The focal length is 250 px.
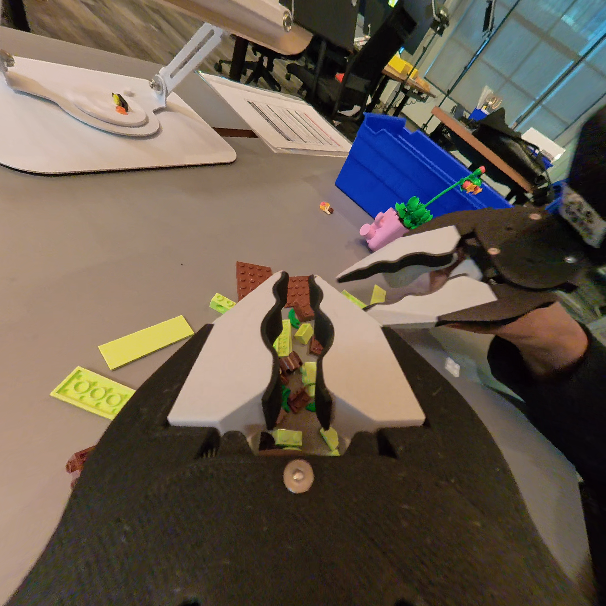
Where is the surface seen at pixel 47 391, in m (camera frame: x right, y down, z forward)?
(-0.125, 0.043, 0.125)

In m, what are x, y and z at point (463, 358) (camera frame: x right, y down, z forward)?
(0.191, 0.066, 0.303)

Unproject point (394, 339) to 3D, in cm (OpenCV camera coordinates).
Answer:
(3.2, 1.3, 9.0)

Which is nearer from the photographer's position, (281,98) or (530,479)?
(530,479)

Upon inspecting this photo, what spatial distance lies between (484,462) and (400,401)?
0.021 metres

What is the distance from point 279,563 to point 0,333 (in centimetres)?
17.6

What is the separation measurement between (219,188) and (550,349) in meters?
0.347

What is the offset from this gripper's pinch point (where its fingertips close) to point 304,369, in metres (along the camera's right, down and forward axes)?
(0.001, 0.064, 0.036)

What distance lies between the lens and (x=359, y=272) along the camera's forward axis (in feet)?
0.694

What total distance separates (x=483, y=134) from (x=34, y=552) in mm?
1801

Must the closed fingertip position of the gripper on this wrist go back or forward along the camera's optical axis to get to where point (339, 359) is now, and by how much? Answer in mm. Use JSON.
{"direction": "back", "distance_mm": 71}

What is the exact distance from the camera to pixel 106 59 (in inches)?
12.76

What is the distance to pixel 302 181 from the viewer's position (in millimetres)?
378

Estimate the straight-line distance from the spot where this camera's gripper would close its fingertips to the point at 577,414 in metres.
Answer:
0.271

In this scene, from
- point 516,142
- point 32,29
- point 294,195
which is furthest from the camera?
point 32,29

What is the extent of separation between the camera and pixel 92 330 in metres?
0.148

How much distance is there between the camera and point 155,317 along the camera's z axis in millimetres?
169

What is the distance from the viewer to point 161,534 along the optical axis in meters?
0.043

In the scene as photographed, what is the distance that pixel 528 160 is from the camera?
3.884ft

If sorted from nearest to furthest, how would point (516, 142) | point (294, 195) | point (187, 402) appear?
point (187, 402) < point (294, 195) < point (516, 142)

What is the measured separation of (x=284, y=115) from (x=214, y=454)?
0.602 m

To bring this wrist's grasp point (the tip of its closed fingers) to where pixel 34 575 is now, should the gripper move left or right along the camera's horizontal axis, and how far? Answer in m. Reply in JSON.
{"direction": "left", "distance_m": 0.044}

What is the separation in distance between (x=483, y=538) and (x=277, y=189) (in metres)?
0.351

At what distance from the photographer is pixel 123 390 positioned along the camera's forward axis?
0.444 ft

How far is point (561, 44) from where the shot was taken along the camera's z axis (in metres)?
4.455

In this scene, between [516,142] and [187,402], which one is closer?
[187,402]

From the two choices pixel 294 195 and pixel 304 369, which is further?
pixel 294 195
